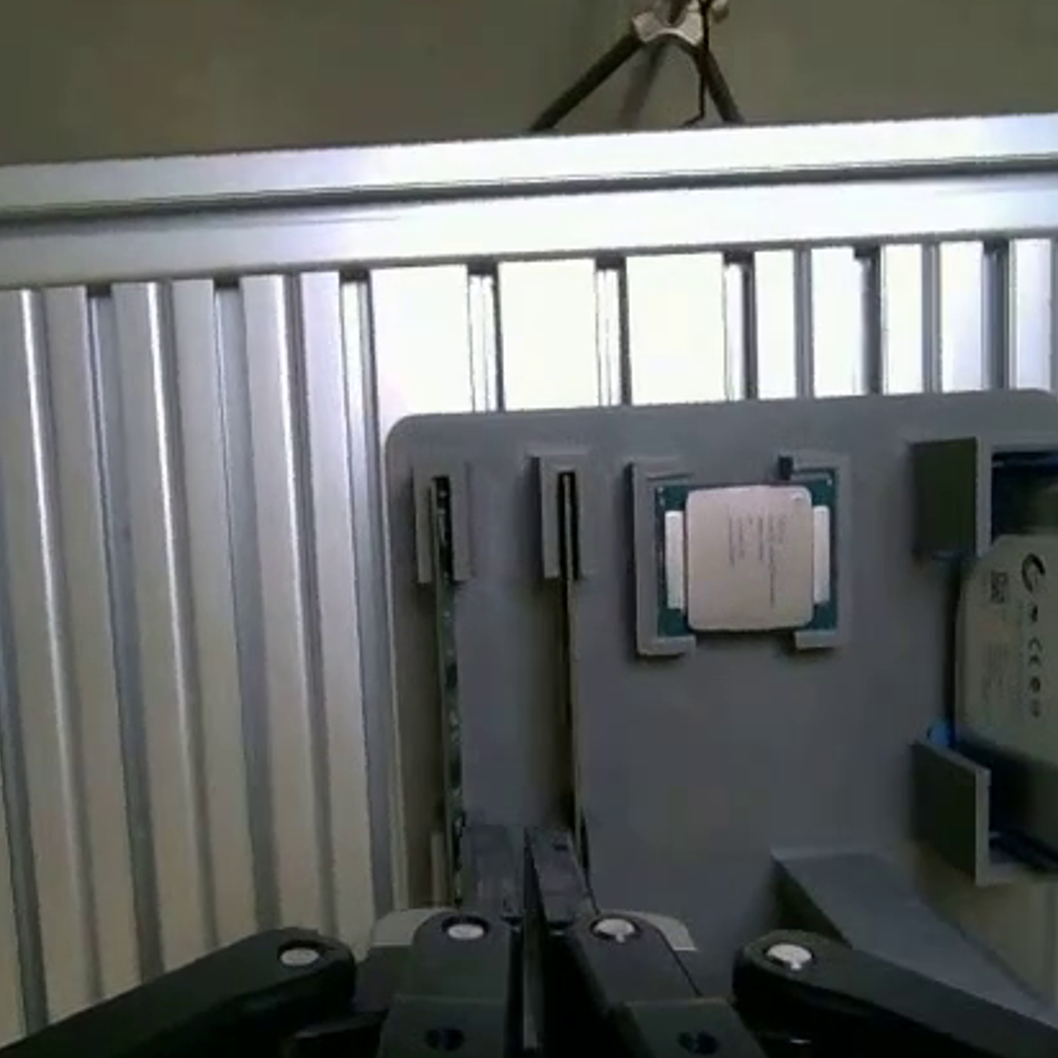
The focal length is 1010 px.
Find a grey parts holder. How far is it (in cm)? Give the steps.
Location: (702, 758)
Opposite edges: (400, 690), (947, 668)
Apparent span = √((947 - 400)² + (690 - 668)²) = 547 px
Actual span ≈ 17.2 cm
Depth = focal length · actual span / apparent span = 1010 · 17.2 / 547 = 31.8 cm
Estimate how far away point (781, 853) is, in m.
0.32
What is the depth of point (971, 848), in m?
0.28
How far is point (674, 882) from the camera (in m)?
0.32
